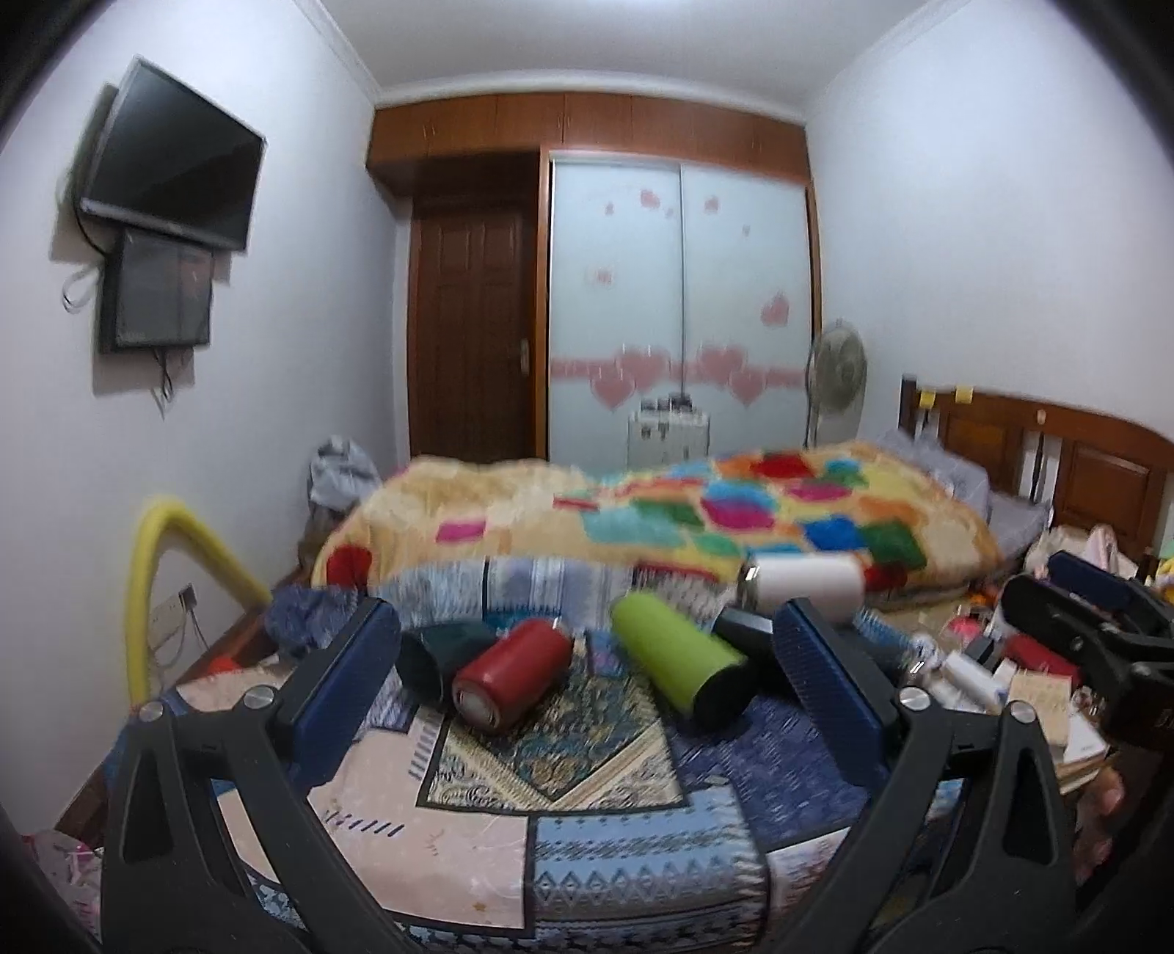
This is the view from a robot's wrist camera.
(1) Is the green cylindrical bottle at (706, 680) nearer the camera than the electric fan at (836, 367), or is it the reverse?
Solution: The green cylindrical bottle, it seems.
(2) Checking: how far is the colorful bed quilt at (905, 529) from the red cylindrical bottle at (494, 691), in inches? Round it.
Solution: I get 38 in.
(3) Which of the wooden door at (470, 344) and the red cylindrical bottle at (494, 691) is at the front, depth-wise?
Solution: The red cylindrical bottle, it seems.
